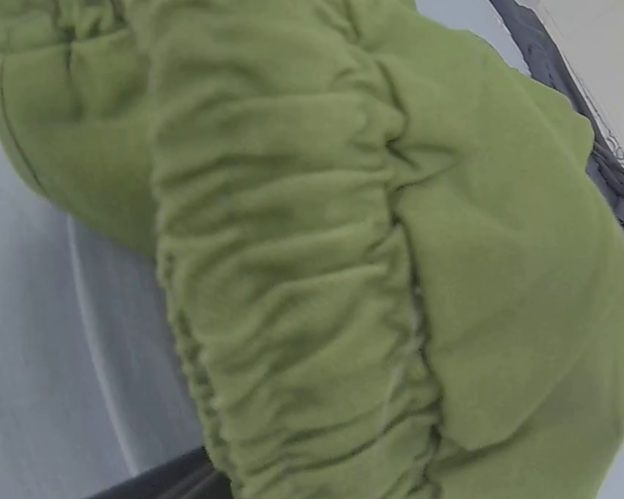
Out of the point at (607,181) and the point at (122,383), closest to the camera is the point at (122,383).
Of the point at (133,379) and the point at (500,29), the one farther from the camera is the point at (500,29).
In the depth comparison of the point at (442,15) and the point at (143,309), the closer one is the point at (143,309).
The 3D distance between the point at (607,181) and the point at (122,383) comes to 63 centimeters.
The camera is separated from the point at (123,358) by 9 centimeters.
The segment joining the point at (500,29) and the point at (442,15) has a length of 22 centimeters.
